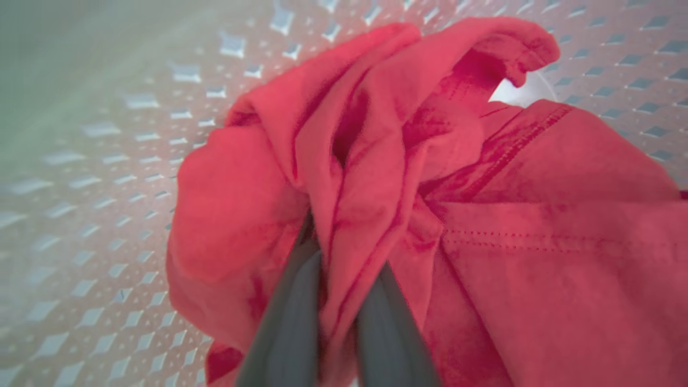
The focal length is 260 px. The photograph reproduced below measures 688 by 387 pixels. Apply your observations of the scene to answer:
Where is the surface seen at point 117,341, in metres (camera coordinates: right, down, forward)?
(-0.097, 0.067, 0.107)

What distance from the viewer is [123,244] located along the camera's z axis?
0.107 meters

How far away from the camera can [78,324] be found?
0.092 meters

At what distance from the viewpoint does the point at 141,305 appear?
120 mm

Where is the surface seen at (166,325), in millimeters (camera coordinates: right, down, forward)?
(-92, 73, 132)

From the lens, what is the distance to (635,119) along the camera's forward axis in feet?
0.613

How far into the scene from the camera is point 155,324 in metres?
0.127

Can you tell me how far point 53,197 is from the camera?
0.231ft

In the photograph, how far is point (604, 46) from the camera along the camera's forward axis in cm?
17.6

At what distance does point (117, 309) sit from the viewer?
10.8 centimetres

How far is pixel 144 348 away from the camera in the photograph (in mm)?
119
